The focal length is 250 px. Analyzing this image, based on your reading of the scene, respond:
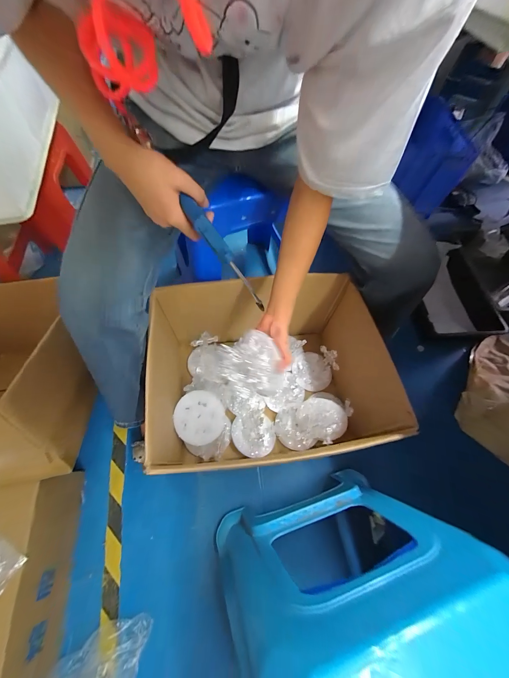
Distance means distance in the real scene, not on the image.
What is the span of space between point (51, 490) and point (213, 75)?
33.13 inches

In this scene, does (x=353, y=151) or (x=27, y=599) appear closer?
(x=353, y=151)

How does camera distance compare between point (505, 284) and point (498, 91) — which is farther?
point (498, 91)

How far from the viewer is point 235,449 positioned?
2.360 feet

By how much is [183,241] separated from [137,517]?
2.338 feet

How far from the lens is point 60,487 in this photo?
0.606m

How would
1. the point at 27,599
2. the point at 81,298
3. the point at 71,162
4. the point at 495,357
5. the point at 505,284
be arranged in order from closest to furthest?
the point at 81,298, the point at 27,599, the point at 71,162, the point at 495,357, the point at 505,284

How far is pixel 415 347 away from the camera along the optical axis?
3.072 ft

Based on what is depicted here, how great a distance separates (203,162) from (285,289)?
0.882ft

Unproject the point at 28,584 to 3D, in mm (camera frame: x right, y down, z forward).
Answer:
(-442, 481, 496)

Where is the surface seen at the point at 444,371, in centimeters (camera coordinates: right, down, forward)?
(67.9, 11.5, 90.5)

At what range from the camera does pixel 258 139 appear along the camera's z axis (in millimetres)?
411

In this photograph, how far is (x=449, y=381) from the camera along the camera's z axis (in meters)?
0.882

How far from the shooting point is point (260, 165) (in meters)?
0.471

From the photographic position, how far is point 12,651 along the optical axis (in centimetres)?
45.2

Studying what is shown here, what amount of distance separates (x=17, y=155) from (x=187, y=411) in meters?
0.617

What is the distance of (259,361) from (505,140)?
1928 mm

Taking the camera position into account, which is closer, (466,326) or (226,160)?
(226,160)

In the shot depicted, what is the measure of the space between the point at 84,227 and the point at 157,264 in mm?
117

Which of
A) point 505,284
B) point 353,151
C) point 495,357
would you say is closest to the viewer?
point 353,151

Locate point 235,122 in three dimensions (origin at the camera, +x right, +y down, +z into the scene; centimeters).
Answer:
(-2.9, -33.1, 38.7)

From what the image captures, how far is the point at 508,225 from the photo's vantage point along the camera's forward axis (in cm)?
118.4

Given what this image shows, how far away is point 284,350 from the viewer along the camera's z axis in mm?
454
